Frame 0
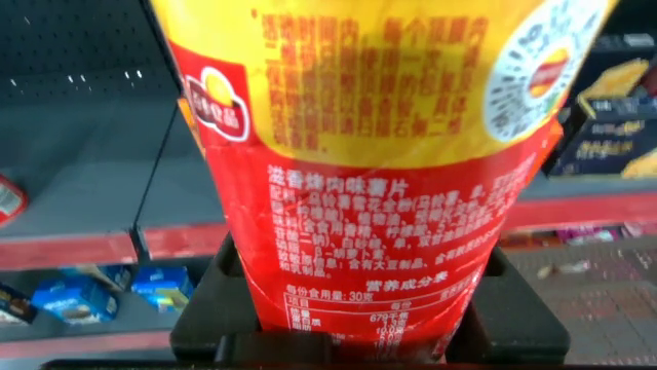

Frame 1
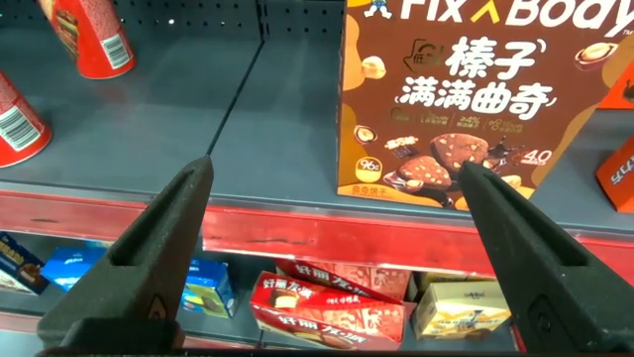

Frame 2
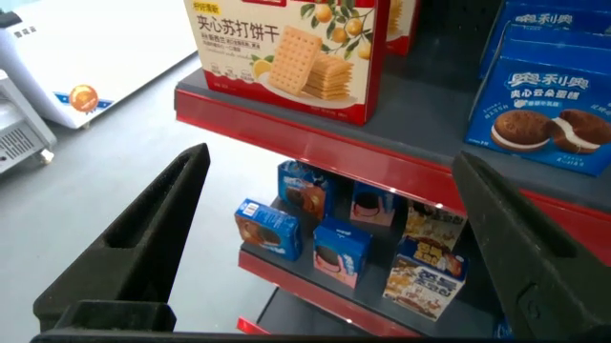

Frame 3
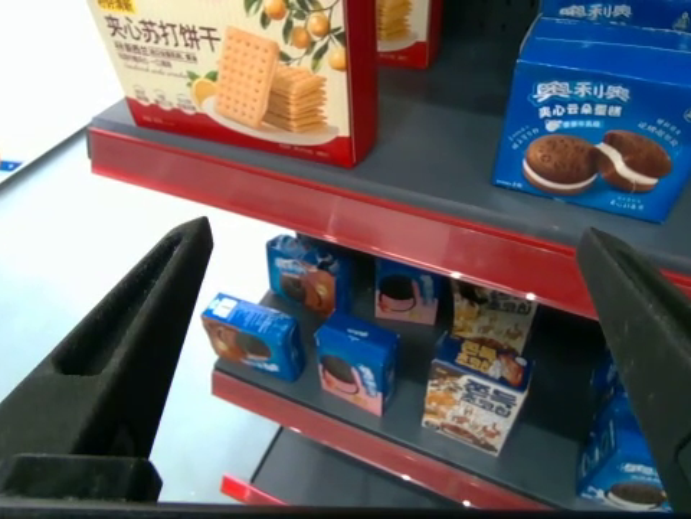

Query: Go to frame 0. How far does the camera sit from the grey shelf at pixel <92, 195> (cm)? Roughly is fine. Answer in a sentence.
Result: Looking through the camera, the grey shelf at pixel <92, 195> is about 47 cm away.
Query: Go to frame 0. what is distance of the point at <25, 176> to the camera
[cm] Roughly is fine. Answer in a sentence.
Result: Looking through the camera, the point at <25, 176> is about 50 cm away.
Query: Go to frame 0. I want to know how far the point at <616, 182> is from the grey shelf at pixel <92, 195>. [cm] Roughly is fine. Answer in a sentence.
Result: Between the point at <616, 182> and the grey shelf at pixel <92, 195>, the distance is 71 cm.
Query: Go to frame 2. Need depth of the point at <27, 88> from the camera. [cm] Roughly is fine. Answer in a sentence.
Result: From the lens, the point at <27, 88> is about 155 cm away.
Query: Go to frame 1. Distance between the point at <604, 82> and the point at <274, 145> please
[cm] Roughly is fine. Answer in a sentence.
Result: The real-world distance between the point at <604, 82> and the point at <274, 145> is approximately 23 cm.
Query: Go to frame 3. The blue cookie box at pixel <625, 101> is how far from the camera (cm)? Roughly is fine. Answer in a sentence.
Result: The depth at the blue cookie box at pixel <625, 101> is 26 cm.
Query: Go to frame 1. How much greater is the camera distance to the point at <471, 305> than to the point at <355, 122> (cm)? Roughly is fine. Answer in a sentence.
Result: The point at <471, 305> is more remote from the camera than the point at <355, 122> by 27 cm.
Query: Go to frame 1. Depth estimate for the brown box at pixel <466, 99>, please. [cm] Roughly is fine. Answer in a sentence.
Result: The brown box at pixel <466, 99> has a depth from the camera of 18 cm.
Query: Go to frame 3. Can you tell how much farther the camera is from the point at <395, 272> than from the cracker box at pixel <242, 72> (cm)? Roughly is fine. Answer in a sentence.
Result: The depth of the point at <395, 272> exceeds that of the cracker box at pixel <242, 72> by 36 cm.
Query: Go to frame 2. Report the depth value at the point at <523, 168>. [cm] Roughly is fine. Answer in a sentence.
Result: Measured from the camera, the point at <523, 168> is 29 cm away.
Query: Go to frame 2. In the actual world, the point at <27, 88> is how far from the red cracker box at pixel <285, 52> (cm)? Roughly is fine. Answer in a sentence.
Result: distance from the point at <27, 88> to the red cracker box at pixel <285, 52> is roughly 188 cm
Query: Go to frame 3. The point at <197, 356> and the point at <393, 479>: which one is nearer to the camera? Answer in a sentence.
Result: Of the point at <197, 356> and the point at <393, 479>, the camera is closer to the point at <393, 479>.
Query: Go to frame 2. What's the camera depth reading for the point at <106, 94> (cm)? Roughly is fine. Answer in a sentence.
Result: Measured from the camera, the point at <106, 94> is 180 cm away.
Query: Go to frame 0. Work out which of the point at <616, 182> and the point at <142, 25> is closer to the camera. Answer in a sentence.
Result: In the depth comparison of the point at <616, 182> and the point at <142, 25>, the closer one is the point at <616, 182>.
